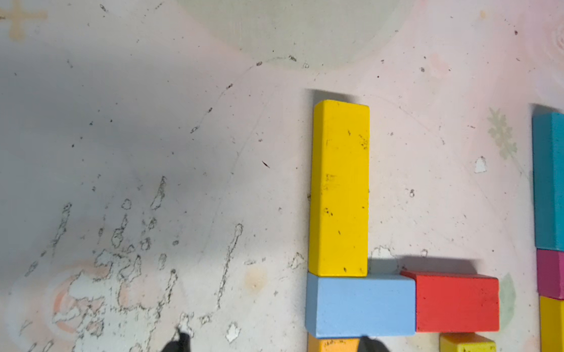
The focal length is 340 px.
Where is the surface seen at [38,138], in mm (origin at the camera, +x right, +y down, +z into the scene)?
(-116, -17, 158)

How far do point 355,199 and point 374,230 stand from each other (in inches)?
1.18

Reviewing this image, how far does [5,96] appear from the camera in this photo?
6.08 inches

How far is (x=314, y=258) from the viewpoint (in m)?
0.188

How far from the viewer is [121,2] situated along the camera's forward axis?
0.170m

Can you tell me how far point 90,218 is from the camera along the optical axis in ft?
0.538

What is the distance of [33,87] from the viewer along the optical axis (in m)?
0.158

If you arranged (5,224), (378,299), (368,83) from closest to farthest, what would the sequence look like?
(5,224) → (378,299) → (368,83)

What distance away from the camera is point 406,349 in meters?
0.213

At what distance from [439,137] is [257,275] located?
145mm

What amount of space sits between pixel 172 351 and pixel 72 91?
13.3 cm

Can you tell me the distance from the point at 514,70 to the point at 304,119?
0.173 meters

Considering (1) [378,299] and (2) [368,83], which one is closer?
(1) [378,299]

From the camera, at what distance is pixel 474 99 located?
9.37 inches

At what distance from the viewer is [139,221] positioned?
17.1 cm

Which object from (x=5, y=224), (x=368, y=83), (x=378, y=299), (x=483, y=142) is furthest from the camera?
(x=483, y=142)

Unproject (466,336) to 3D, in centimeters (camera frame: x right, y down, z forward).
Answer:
(11.2, 9.0, 21.7)

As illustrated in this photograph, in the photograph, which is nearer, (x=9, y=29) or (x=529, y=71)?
(x=9, y=29)

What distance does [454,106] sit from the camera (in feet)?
0.760

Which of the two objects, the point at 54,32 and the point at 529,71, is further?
the point at 529,71

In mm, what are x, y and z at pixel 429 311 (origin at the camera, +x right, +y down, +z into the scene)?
(83, 71, 202)

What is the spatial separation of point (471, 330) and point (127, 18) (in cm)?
25.4
